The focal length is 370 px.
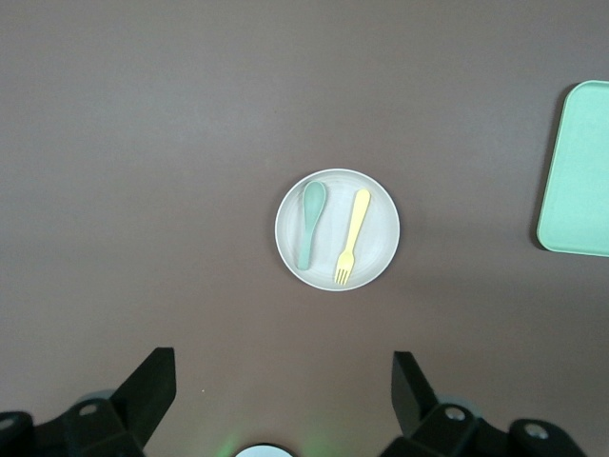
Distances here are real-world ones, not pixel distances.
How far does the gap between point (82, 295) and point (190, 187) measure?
283 mm

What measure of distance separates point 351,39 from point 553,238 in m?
0.456

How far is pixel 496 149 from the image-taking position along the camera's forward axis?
585 mm

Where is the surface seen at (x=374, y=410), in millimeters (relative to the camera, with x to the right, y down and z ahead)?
(123, 327, 673)

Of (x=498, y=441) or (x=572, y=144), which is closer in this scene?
(x=498, y=441)

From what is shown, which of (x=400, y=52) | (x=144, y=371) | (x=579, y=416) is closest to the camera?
(x=144, y=371)

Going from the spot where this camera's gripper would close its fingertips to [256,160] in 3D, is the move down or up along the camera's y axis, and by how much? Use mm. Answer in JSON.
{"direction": "up", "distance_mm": 180}

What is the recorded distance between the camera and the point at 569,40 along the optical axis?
1.814 feet

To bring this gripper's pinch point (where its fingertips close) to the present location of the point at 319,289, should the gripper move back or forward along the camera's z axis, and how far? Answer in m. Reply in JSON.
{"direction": "forward", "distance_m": 0.473}

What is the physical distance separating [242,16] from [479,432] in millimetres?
621

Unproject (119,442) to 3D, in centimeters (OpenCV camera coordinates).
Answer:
(-4.3, 4.8, 8.4)

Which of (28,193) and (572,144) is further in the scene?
(28,193)

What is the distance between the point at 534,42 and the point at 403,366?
622 millimetres

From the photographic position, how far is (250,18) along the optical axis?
563 mm

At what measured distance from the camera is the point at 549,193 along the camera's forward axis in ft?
1.929

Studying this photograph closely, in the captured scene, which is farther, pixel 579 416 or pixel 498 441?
pixel 579 416

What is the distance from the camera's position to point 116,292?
650mm

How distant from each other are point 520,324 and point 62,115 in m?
0.847

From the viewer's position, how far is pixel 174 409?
68.8 cm

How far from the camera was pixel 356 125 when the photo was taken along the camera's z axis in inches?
23.11

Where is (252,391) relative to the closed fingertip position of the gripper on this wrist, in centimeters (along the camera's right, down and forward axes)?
(-9.0, 23.0, 51.1)

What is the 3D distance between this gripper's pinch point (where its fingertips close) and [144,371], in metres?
0.061

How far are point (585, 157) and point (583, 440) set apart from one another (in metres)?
0.509

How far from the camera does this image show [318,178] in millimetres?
601

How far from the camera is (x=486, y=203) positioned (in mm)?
601

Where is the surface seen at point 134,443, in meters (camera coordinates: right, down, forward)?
(-0.040, 0.048, 0.084)

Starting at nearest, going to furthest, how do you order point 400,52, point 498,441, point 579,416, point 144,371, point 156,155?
point 498,441 < point 144,371 < point 400,52 < point 156,155 < point 579,416
